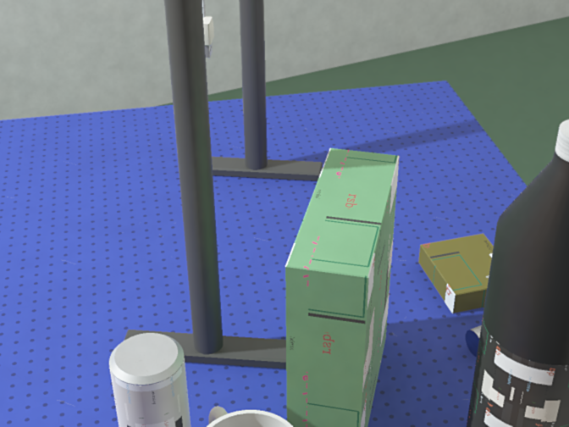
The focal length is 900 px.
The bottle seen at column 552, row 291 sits 0.57m from the camera.
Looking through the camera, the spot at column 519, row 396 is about 0.63m away.
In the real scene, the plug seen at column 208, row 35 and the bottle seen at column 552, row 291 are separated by 0.34m, point to point.
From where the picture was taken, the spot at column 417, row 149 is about 1.15m away.
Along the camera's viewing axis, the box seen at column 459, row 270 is 0.90m out.
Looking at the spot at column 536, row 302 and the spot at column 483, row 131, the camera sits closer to the spot at column 536, row 302.
